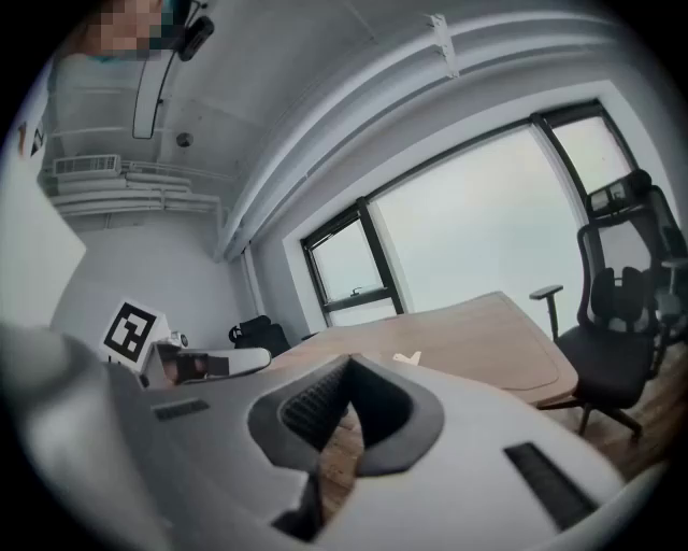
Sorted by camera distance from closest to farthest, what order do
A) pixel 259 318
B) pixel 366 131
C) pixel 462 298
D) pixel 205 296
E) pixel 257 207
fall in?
pixel 366 131 → pixel 462 298 → pixel 257 207 → pixel 259 318 → pixel 205 296

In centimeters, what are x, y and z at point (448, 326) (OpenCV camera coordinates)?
(43.9, 23.3, 61.9)

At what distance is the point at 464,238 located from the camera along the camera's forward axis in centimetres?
104.8

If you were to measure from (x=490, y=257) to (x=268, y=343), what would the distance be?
6.840ft

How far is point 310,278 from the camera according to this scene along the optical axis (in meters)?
1.878

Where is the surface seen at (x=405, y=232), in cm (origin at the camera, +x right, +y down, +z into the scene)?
(49.8, -33.9, 131.8)

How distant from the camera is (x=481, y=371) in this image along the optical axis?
0.969 ft

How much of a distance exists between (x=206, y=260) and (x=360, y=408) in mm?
2741

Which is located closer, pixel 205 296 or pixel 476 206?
pixel 476 206

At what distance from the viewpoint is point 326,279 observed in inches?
74.49

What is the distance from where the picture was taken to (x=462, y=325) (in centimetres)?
56.8

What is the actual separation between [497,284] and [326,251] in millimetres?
1640

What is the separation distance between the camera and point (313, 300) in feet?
5.899

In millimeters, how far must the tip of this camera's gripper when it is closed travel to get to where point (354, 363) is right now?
17

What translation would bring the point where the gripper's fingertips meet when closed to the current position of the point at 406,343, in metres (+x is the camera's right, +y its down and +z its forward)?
(0.257, 0.245, 0.522)

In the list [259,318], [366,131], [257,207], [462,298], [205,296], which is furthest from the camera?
[205,296]

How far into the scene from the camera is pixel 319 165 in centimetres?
116.9

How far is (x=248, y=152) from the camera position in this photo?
1.682 meters

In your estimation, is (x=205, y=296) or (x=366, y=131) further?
(x=205, y=296)

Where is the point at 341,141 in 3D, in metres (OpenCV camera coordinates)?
(-0.044, -0.972, 1.011)

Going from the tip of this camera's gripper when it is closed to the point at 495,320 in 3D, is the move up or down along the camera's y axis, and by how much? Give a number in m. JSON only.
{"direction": "down", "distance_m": 0.125}

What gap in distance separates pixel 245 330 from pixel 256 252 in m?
1.162

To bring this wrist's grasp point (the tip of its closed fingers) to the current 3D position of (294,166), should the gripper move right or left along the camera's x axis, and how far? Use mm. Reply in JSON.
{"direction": "left", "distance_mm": 386}

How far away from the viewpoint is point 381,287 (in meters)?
1.451

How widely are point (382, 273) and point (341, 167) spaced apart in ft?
3.165

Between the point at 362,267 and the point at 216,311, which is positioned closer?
the point at 362,267

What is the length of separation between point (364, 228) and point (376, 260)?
31.2 centimetres
